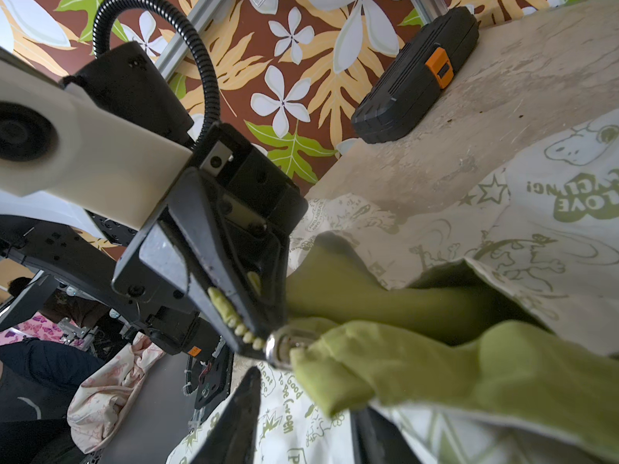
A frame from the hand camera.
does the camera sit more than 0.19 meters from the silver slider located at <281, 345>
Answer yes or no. No
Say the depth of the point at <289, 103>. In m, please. 0.637
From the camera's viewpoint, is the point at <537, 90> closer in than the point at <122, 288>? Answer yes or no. No
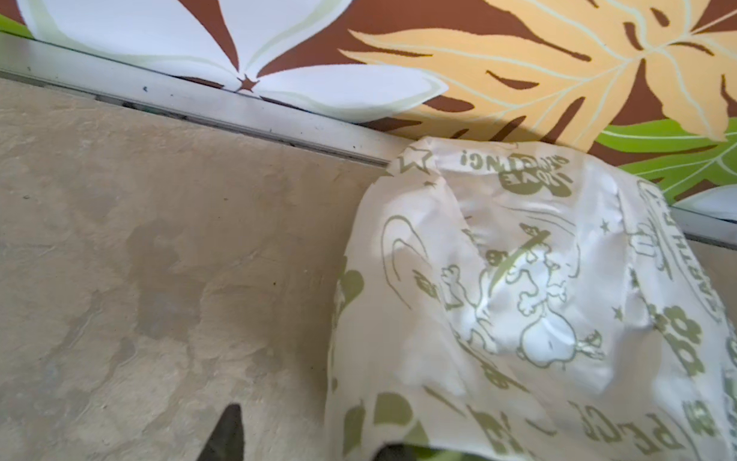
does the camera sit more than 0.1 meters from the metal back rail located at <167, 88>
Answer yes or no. Yes
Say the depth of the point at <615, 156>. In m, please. 0.329
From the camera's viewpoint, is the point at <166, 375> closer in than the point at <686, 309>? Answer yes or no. Yes
